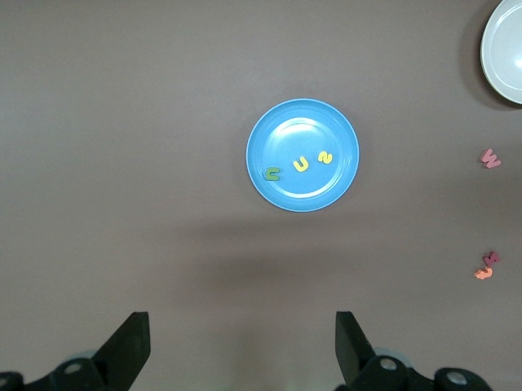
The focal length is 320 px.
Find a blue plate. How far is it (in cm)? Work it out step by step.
Pixel: (303, 146)
Opposite edges: (302, 98), (302, 211)
Apparent size = 211 - 98 = 113 px
True size ~ 19.6 cm
Distance = focal length * true size / apparent size = 320 * 19.6 / 113 = 55.5 cm
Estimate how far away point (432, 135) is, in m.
0.567
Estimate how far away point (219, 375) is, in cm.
65.3
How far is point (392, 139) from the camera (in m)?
0.569
